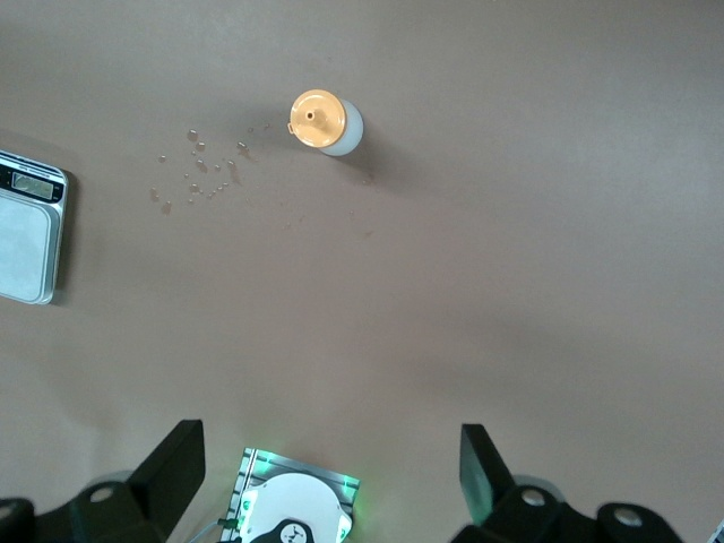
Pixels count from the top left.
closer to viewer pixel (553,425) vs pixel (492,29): pixel (492,29)
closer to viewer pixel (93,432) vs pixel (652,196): pixel (652,196)
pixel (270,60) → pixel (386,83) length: 150 millimetres
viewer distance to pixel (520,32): 534 millimetres
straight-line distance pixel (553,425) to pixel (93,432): 741 millimetres
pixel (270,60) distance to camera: 554 millimetres
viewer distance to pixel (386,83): 556 millimetres
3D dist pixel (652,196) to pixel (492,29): 302 millimetres
